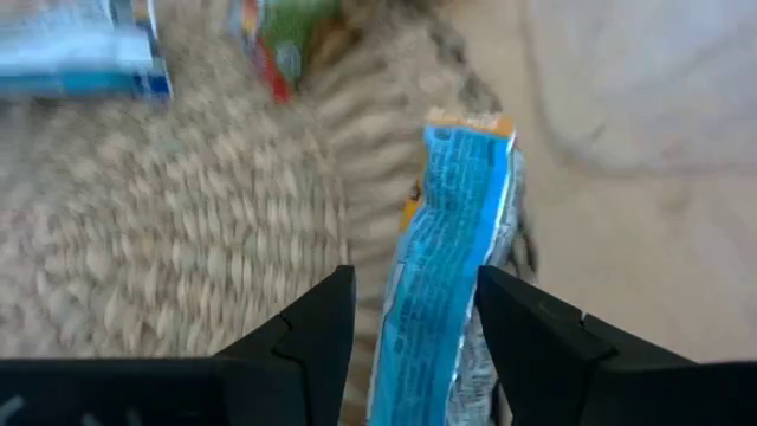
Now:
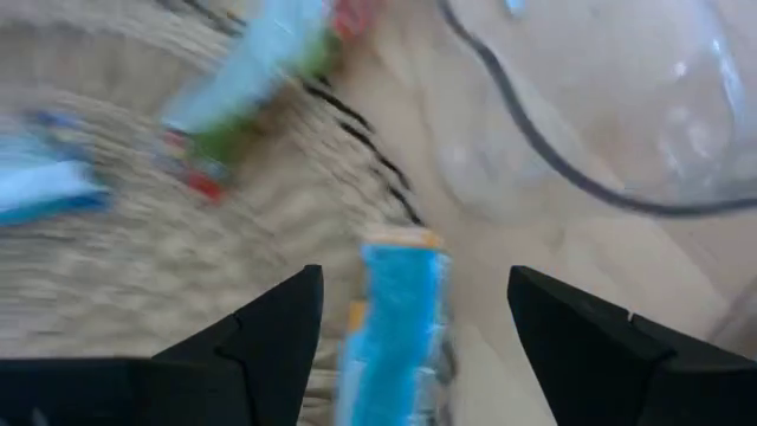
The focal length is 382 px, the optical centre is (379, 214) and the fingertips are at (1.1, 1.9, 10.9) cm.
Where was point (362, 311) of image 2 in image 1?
[416, 209]
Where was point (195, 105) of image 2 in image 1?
out of view
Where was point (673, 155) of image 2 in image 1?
out of view
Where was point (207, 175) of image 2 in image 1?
[277, 65]
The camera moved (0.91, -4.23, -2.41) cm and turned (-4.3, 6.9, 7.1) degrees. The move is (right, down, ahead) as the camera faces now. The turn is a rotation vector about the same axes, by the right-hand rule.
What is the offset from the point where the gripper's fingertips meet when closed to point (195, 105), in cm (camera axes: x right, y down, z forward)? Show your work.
Match in image 1: out of view, so can't triangulate
Depth by eye ≈ 13.6 cm
Right of the camera = (x − centre x) × depth ÷ focal length = (195 − 379) × 13.6 ÷ 382 = -6.6 cm
Down from the camera = (y − centre y) × depth ÷ focal length = (105 − 214) × 13.6 ÷ 382 = -3.9 cm
From the fingertips = (right, down, depth) − fingertips = (-6.6, -3.9, 13.6) − (1.1, 1.9, 10.9) = (-7.7, -5.8, 2.7) cm
Between the fingers? no
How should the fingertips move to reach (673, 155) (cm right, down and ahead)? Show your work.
Match in image 1: out of view, so can't triangulate
Depth by eye ≈ 17.5 cm
Right of the camera = (x − centre x) × depth ÷ focal length = (673 − 379) × 17.5 ÷ 382 = 13.5 cm
Down from the camera = (y − centre y) × depth ÷ focal length = (155 − 214) × 17.5 ÷ 382 = -2.7 cm
From the fingertips = (right, down, depth) − fingertips = (13.5, -2.7, 17.5) − (1.1, 1.9, 10.9) = (12.4, -4.6, 6.6) cm
Between the fingers? no
